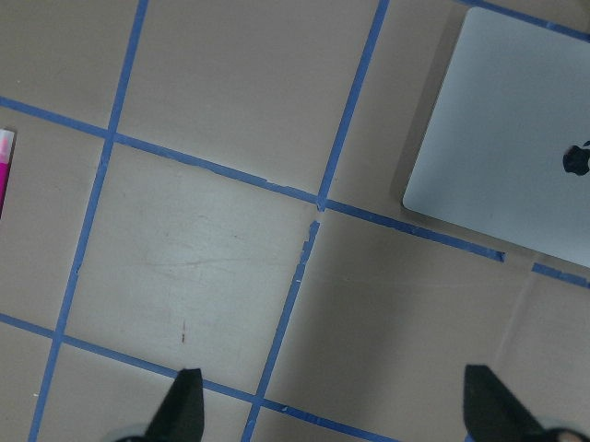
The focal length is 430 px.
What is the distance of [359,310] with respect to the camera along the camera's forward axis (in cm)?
47.3

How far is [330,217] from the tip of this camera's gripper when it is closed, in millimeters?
310

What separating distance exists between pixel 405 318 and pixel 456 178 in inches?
6.37

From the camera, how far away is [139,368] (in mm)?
494

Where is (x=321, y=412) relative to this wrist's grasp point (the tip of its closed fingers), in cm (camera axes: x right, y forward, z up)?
(1.4, 32.8, -16.3)

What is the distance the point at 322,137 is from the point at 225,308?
0.714 ft

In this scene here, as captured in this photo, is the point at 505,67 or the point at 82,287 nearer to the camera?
the point at 505,67

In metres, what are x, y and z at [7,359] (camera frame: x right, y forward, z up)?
(-0.344, 0.500, -0.165)

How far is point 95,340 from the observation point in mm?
492

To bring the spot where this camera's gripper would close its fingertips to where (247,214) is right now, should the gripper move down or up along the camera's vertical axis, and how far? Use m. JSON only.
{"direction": "up", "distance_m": 0.065}

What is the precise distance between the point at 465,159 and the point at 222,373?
1.167 ft

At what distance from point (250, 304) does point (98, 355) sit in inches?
7.49

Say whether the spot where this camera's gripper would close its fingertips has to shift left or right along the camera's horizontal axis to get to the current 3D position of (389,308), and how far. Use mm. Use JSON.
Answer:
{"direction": "right", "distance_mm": 88}

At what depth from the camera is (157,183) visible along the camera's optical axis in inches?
18.45

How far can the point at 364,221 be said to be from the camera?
18.19 inches

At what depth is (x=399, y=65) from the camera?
442mm

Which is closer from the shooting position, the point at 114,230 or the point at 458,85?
the point at 458,85

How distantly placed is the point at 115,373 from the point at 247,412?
0.160m

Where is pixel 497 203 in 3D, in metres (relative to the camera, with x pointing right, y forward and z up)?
(0.207, 0.444, 0.017)

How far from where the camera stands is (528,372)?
0.472 meters

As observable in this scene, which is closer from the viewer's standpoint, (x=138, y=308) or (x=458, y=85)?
(x=458, y=85)

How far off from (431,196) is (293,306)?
0.191m

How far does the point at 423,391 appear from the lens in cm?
48.0

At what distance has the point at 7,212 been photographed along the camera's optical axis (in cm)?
48.1

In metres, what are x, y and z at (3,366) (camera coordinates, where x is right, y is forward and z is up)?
(-0.350, 0.502, -0.174)
